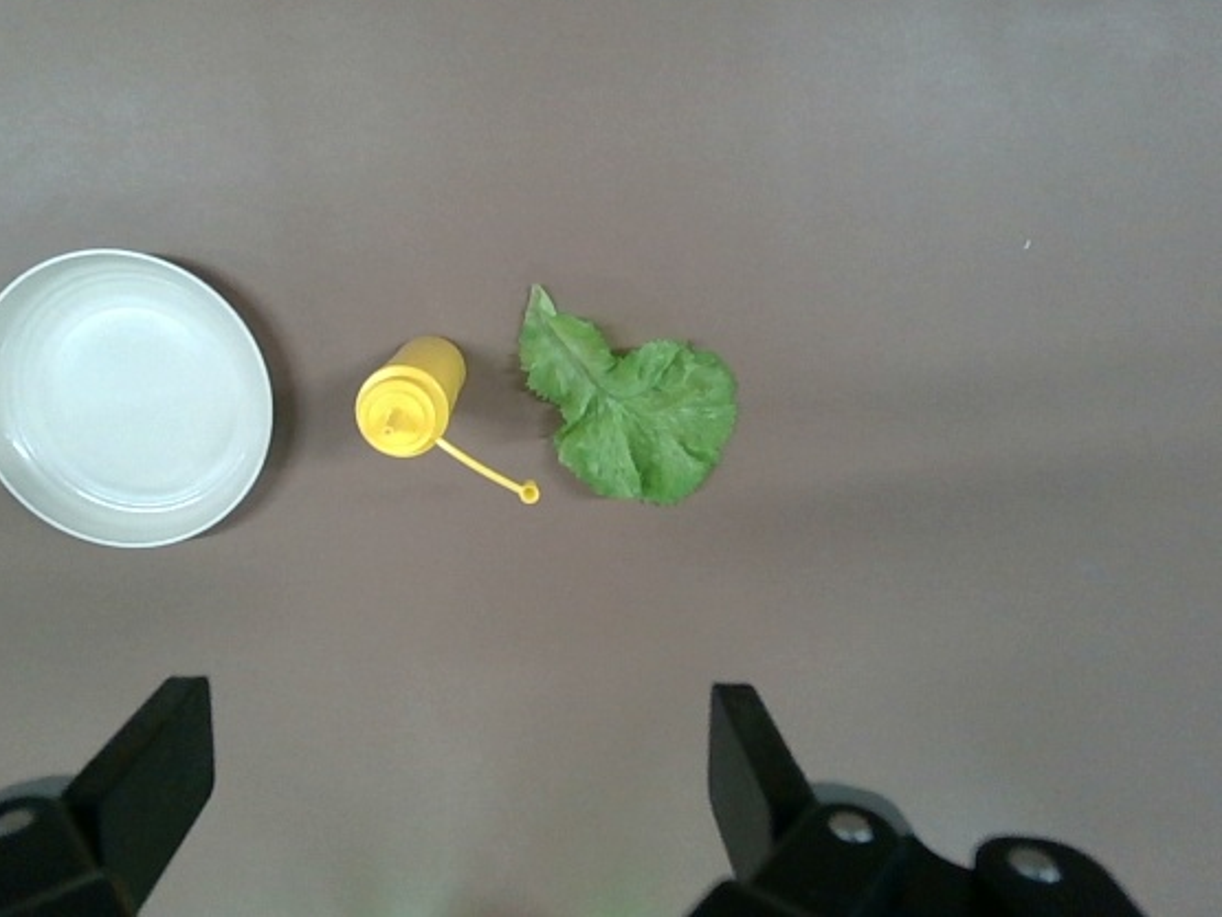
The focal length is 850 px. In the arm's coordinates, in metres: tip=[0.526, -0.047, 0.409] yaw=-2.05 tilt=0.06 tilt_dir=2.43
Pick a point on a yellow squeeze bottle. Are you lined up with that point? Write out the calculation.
Yellow squeeze bottle: at (403, 399)
Spot straight below the gripper: (509, 377)
Offset right in the image ~ -0.049 m
Offset up in the image ~ 0.013 m, after correcting for the viewing angle (in raw pixels, the point is below the landing spot)
Image right, in the arm's axes = (cos(yaw), sin(yaw)) = (cos(-2.05), sin(-2.05)) = (-0.461, -0.887)
Image up, in the arm's axes = (-sin(yaw), cos(yaw)) = (0.887, -0.461)
Move = offset right * image right + offset up * image up = -0.049 * (-0.461, -0.887) + 0.013 * (0.887, -0.461) = (0.034, 0.037) m
Target = tip + move = (0.526, -0.047) + (0.034, 0.037) = (0.560, -0.010) m
Distance to move = sqrt(0.034**2 + 0.037**2) = 0.050 m
Lined up (within 0.02 m)? 0.050 >= 0.02, so no
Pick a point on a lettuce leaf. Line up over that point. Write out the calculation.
Lettuce leaf: at (653, 410)
Spot straight below the gripper: (509, 377)
Offset right in the image ~ 0.094 m
Offset up in the image ~ -0.020 m
Image right, in the arm's axes = (cos(yaw), sin(yaw)) = (cos(-2.05), sin(-2.05)) = (-0.461, -0.887)
Image up, in the arm's axes = (-sin(yaw), cos(yaw)) = (0.887, -0.461)
Move = offset right * image right + offset up * image up = 0.094 * (-0.461, -0.887) + (-0.020) * (0.887, -0.461) = (-0.061, -0.074) m
Target = tip + move = (0.526, -0.047) + (-0.061, -0.074) = (0.465, -0.121) m
Distance to move = sqrt((-0.061)**2 + (-0.074)**2) = 0.096 m
Lined up already (within 0.02 m)? 0.096 >= 0.02, so no
